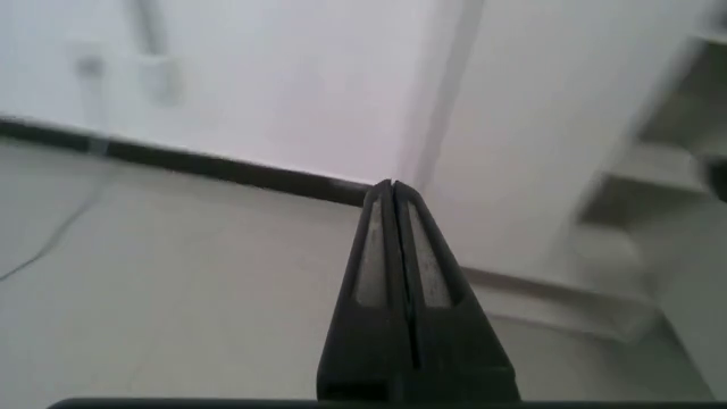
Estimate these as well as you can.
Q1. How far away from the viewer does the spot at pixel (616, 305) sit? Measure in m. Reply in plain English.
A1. From the lens, the spot at pixel (616, 305) is about 0.853 metres away.

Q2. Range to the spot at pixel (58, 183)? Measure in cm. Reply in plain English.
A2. Relative to the camera, the spot at pixel (58, 183) sits at a depth of 93.7 centimetres.

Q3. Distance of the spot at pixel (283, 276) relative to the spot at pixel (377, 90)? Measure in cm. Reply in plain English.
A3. Between the spot at pixel (377, 90) and the spot at pixel (283, 276), the distance is 46.9 centimetres.

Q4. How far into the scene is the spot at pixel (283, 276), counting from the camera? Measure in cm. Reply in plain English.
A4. The distance between the lens and the spot at pixel (283, 276) is 83.1 centimetres.

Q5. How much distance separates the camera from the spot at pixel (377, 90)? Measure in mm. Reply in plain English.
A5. The spot at pixel (377, 90) lies at roughly 830 millimetres from the camera.

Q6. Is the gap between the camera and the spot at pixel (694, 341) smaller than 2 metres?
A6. Yep.

